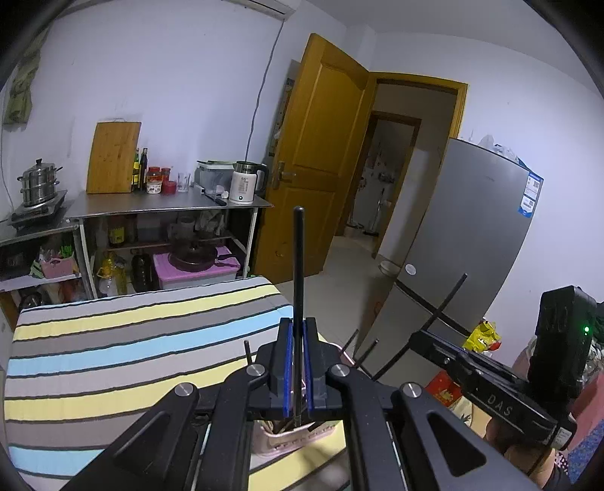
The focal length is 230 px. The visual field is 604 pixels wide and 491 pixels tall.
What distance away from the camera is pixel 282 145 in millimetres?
1330

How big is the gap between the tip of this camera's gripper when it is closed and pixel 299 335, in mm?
14

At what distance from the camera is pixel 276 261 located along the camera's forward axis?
71.70 inches

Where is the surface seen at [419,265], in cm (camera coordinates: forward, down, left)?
(100.7, 0.8, -57.5)

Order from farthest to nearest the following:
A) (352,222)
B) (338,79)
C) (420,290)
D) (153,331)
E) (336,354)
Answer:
(352,222) > (338,79) > (420,290) > (153,331) > (336,354)

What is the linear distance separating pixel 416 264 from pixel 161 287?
4.529ft

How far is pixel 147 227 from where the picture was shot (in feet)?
4.016

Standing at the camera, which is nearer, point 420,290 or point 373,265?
point 420,290

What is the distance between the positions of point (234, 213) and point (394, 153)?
9.346 feet

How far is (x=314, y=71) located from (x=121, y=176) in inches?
54.04

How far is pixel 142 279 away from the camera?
1.314 m

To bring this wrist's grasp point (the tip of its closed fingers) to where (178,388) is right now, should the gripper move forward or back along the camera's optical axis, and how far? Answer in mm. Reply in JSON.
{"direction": "back", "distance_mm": 67}

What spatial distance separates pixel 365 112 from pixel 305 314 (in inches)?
68.08

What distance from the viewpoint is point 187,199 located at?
3.782ft

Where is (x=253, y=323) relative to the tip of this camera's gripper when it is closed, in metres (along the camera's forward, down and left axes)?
(0.388, 0.104, 0.106)

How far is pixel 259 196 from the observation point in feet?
4.819

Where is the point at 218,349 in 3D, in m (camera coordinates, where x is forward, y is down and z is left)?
(0.423, 0.171, 0.163)

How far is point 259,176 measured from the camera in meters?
1.256

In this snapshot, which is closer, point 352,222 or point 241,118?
point 241,118

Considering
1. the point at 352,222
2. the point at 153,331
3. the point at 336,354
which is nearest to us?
the point at 336,354

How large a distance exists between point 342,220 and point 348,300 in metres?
1.667

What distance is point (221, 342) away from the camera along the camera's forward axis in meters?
0.444

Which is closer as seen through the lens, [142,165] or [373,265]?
[142,165]

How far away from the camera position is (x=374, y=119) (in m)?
2.840

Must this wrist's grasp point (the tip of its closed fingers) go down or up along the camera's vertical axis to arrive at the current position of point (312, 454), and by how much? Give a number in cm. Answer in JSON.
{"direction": "down", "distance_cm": 26.5}

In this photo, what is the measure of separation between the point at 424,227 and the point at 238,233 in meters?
1.209

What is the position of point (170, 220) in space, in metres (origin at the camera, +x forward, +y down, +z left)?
(1.358, -0.294, 0.863)
